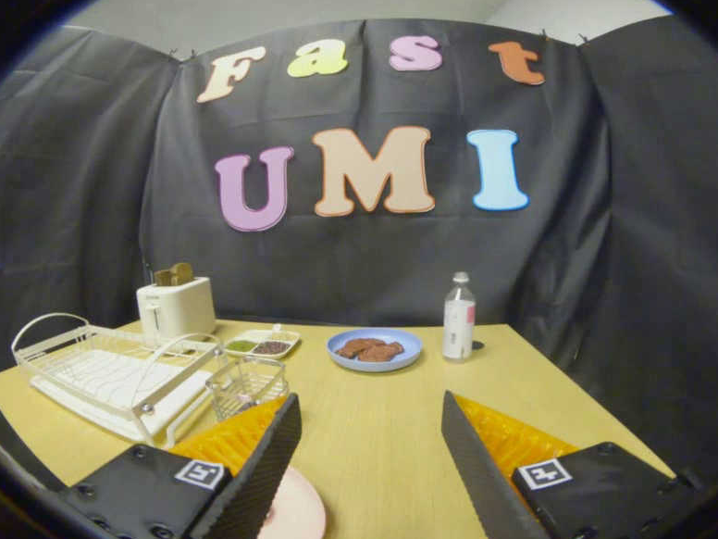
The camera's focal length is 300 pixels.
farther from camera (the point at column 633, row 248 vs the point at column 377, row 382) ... the point at column 633, row 248
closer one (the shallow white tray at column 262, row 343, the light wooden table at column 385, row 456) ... the light wooden table
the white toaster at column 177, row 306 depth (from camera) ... 56 cm
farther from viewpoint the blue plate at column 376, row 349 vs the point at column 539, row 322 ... the point at column 539, row 322
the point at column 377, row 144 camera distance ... 84 cm
